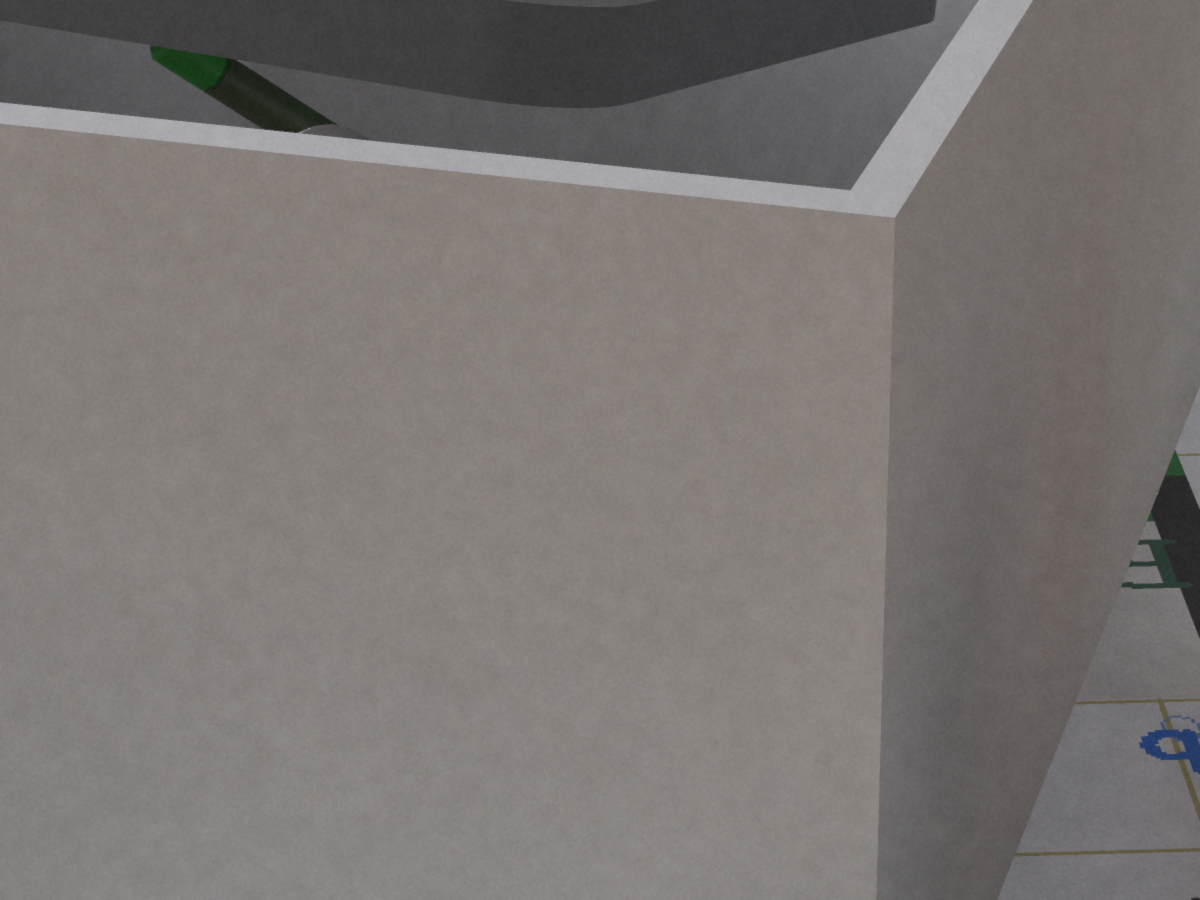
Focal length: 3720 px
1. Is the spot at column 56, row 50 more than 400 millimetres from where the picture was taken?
yep
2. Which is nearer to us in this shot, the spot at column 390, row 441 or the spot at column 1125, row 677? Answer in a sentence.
Comparing the spot at column 390, row 441 with the spot at column 1125, row 677, the nearer to the camera is the spot at column 390, row 441.
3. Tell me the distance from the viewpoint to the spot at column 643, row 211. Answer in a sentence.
The distance between the lens and the spot at column 643, row 211 is 520 millimetres.
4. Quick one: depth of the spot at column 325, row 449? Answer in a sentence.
Along the camera's viewing axis, the spot at column 325, row 449 is 552 millimetres out.
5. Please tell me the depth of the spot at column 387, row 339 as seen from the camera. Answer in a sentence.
The z-distance from the camera to the spot at column 387, row 339 is 541 millimetres.
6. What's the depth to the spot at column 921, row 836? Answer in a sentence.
The camera sees the spot at column 921, row 836 at a depth of 586 millimetres.
